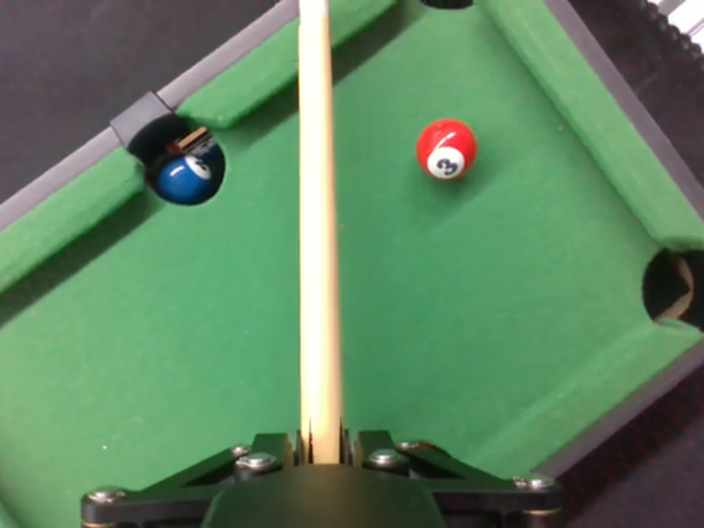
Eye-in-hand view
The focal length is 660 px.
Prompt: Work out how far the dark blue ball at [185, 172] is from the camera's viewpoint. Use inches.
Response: Depth: 11.6 inches.

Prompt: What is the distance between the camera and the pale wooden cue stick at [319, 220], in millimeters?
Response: The depth is 192 millimeters.

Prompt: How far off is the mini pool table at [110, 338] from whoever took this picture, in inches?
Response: Around 11.4 inches.

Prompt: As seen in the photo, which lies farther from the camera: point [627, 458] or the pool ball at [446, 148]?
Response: Point [627, 458] sits farther back.

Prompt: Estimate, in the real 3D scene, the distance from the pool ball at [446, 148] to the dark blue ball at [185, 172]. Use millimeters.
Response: ~115 millimeters

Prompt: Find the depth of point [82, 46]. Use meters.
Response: The depth is 0.339 meters.

